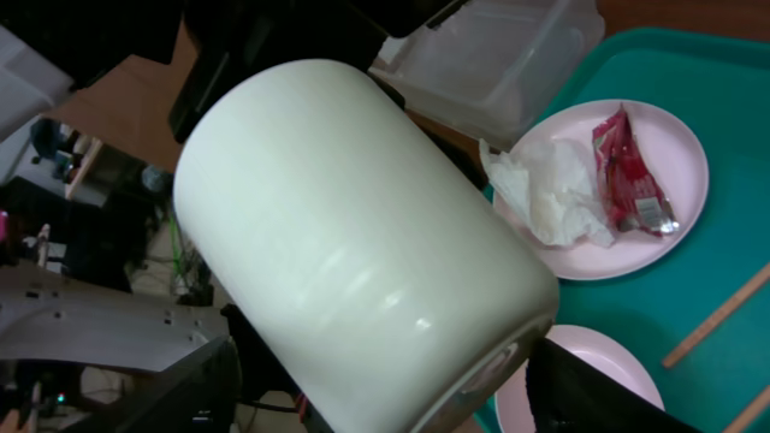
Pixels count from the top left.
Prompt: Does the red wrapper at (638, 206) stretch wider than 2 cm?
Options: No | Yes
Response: Yes

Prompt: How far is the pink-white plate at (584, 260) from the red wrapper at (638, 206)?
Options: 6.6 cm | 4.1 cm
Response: 6.6 cm

